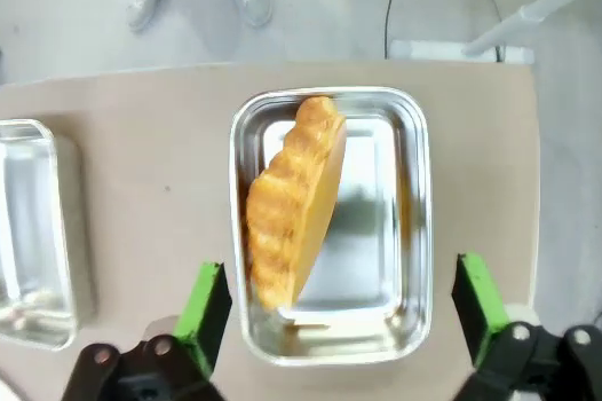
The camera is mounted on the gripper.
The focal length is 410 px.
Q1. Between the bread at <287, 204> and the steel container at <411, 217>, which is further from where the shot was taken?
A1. the steel container

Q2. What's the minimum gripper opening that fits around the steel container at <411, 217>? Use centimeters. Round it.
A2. 13 cm

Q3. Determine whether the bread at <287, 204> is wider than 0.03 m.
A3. yes

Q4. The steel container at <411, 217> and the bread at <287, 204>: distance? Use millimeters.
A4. 95 mm

